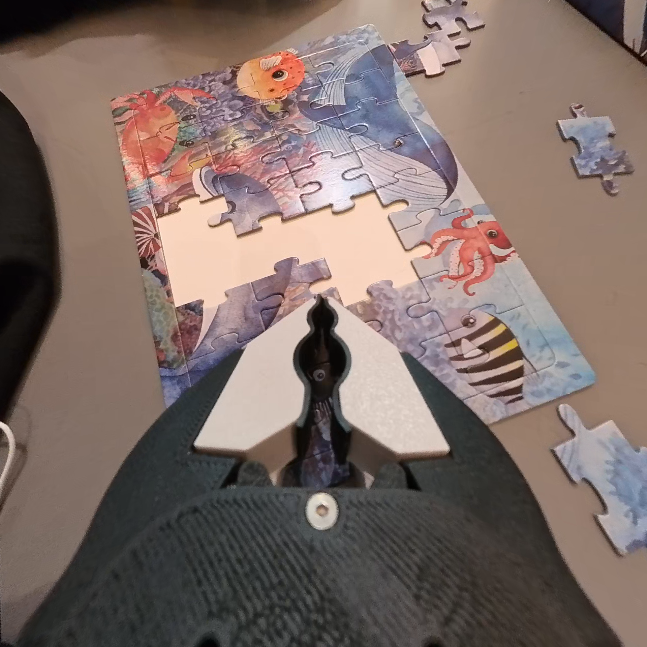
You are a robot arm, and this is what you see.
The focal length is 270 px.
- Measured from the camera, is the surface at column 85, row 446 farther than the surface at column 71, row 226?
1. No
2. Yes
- 1. No
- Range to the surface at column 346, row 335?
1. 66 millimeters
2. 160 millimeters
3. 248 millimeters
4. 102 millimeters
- 4. 102 millimeters
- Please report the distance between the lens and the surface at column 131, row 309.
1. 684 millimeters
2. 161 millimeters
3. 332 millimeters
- 2. 161 millimeters
